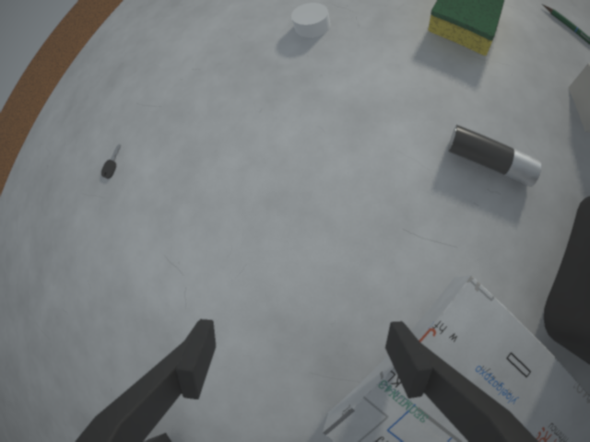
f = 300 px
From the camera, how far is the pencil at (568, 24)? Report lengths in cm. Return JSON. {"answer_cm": 18.5}
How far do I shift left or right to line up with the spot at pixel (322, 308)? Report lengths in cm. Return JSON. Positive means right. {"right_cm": 1.5}
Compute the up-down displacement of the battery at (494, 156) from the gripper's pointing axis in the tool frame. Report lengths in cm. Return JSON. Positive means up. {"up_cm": 9.6}
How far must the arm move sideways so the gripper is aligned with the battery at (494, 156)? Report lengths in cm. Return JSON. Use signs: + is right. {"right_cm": 13.2}
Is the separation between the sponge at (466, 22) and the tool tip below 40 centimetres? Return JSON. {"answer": true}
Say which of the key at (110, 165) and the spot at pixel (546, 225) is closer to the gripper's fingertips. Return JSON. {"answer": "spot at pixel (546, 225)"}
